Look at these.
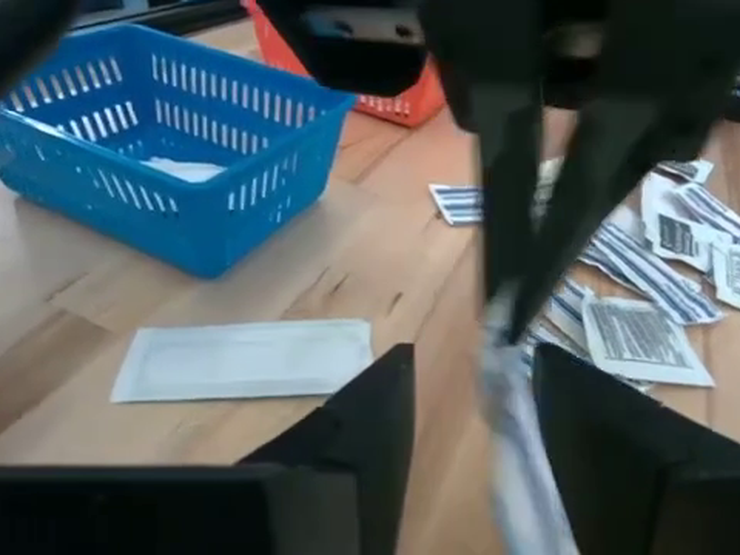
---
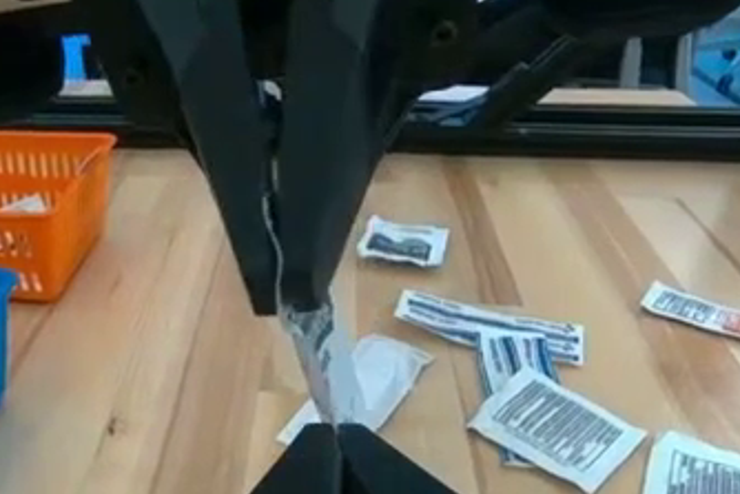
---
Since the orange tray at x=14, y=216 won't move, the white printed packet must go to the left in the image to meet it.
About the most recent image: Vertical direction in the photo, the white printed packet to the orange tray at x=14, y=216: up.
